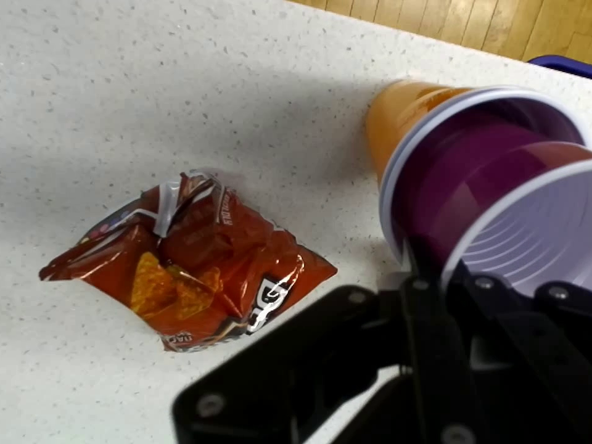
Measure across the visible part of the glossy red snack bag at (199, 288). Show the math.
Physical size ≈ 9.6 cm
Opposite edges: (133, 200), (236, 337)
Apparent size = √((236 − 133)² + (337 − 200)²) = 171 px
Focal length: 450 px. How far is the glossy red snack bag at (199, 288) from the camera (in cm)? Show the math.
Distance from the camera = focal length × physical size ÷ apparent size = 450 × 9.6 ÷ 171 = 25.3 cm
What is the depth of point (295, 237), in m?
0.32
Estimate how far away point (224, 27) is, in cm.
25.7
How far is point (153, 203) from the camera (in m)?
0.25
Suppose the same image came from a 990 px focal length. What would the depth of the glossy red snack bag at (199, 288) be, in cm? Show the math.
Distance from the camera = focal length × physical size ÷ apparent size = 990 × 9.6 ÷ 171 = 55.6 cm
